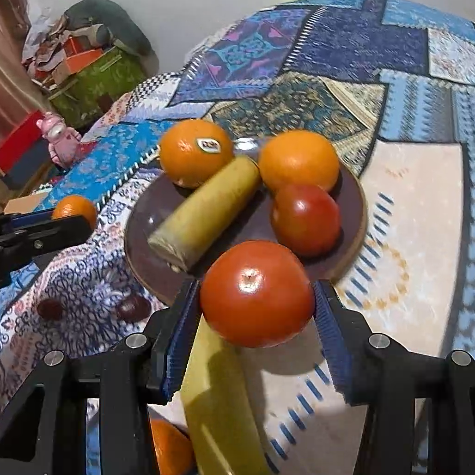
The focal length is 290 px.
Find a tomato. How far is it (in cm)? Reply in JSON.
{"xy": [258, 293], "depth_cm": 9.7}
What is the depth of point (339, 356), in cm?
7.2
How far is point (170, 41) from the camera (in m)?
1.327
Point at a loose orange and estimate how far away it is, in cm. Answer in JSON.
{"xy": [169, 448], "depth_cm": 10.2}
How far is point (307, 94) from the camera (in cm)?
32.6
